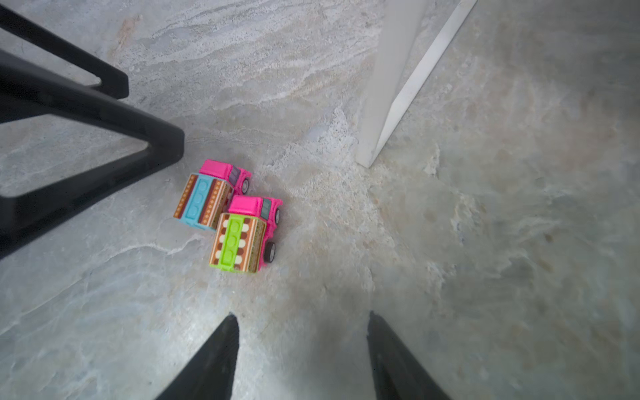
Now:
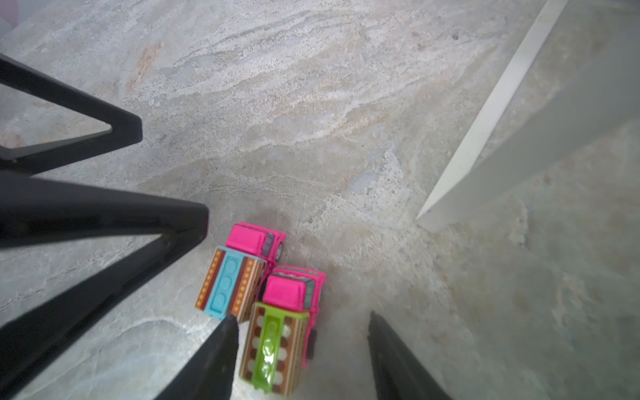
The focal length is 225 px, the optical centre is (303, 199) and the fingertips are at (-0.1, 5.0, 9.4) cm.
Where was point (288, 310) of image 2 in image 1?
[247, 215]
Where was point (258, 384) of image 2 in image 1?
[223, 266]
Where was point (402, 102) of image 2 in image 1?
[351, 69]
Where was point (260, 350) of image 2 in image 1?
[225, 243]
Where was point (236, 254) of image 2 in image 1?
[206, 177]
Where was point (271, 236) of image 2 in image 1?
[237, 169]
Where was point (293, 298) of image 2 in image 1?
[252, 207]
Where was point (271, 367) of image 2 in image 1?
[233, 253]
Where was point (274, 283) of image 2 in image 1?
[238, 199]
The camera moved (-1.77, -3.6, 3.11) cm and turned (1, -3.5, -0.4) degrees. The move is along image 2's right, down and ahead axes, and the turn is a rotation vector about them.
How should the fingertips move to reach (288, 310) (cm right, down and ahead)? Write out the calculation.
Same point in image 1: (247, 215)
Lens distortion: small
Corrected for the turn = (247, 215) rotated by (-1, 3.5, 0.4) degrees = (261, 218)
Disparity in y = 218 - 310 = -92 px
Pixels from centre = 218 - 199 = 19 px
Depth = (focal length · move down - pixels from centre · move ahead) / disparity = (225 · (-3.6) - 19 · 3.11) / (-92) = (-810 - 59.09) / (-92) = -869.09 / (-92) = 9.4 cm
Right of the camera ≈ -0.6 cm
Down from the camera ≈ 4.4 cm
From the fingertips = (right, down, depth) - fingertips = (-0.6, 4.4, 9.4) - (-0.1, 5.0, 9.4) = (-0.5, -0.6, 0.0) cm
Would closing now pinch that exact spot? yes
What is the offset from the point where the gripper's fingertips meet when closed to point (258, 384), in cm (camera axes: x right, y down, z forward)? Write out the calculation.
Same point in image 1: (223, 266)
Lens distortion: small
Corrected for the turn = (223, 266) rotated by (-1, 3.5, 0.4) degrees = (237, 268)
Disparity in y = 268 - 384 = -116 px
Pixels from centre = 268 - 199 = 69 px
Depth = (focal length · move down - pixels from centre · move ahead) / disparity = (225 · (-3.6) - 69 · 3.11) / (-116) = (-810 - 214.59) / (-116) = -1024.59 / (-116) = 8.8 cm
Right of the camera ≈ -1.7 cm
Down from the camera ≈ 6.8 cm
From the fingertips = (right, down, depth) - fingertips = (-1.7, 6.8, 8.8) - (-0.1, 5.0, 9.4) = (-1.6, 1.8, -0.6) cm
Would closing now pinch that exact spot? maybe
